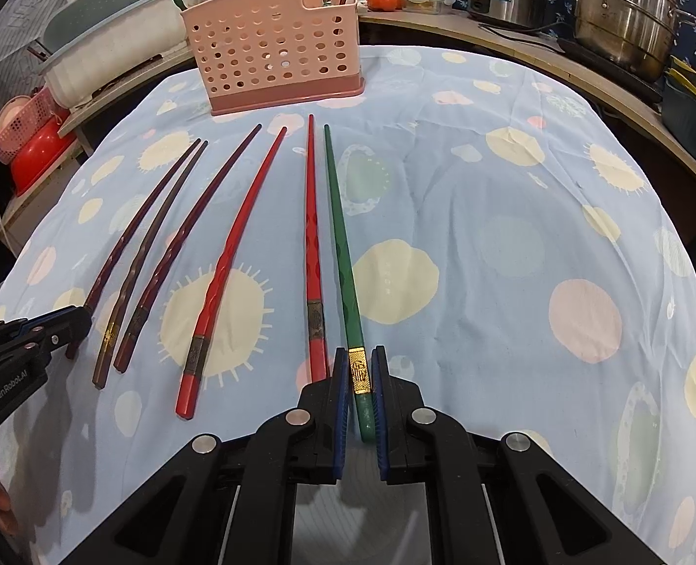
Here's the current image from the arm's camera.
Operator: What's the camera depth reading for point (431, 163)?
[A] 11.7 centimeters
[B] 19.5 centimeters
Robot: B
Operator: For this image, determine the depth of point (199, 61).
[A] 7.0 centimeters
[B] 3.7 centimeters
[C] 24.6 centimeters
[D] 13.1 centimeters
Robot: C
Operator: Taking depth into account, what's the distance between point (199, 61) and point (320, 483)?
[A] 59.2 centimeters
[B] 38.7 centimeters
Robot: B
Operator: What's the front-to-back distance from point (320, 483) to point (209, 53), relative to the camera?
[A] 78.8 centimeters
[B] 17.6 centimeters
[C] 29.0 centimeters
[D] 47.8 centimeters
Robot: B
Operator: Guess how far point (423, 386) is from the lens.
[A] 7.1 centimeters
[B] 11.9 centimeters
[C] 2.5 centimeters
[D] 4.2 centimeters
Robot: B
